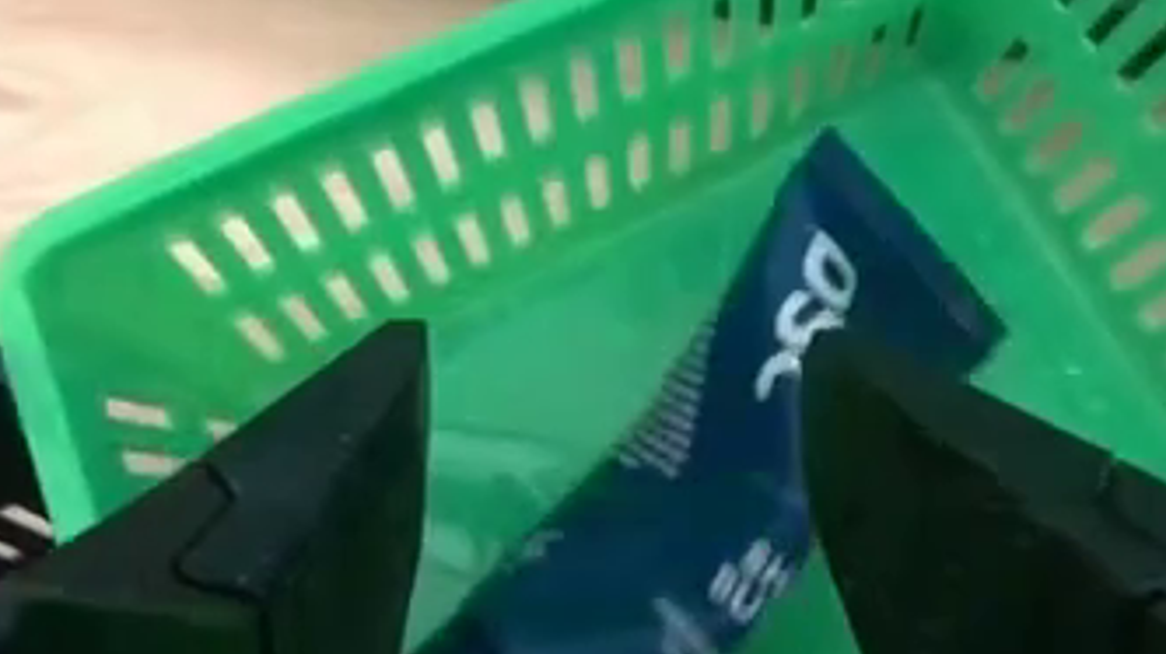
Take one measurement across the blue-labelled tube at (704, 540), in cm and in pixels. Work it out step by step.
Physical size ≈ 2.7 cm
Edges: (607, 459), (771, 596)
Size in pixels = √((771 - 607)² + (596 - 459)²) = 214 px
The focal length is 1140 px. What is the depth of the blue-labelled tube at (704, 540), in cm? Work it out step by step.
Distance from the camera = focal length · physical size / size in pixels = 1140 · 2.7 / 214 = 14.4 cm
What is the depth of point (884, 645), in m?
0.09
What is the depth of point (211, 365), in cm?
16.0
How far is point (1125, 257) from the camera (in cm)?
17.1
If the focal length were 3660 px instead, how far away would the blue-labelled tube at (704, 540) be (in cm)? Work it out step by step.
Distance from the camera = focal length · physical size / size in pixels = 3660 · 2.7 / 214 = 46.2 cm
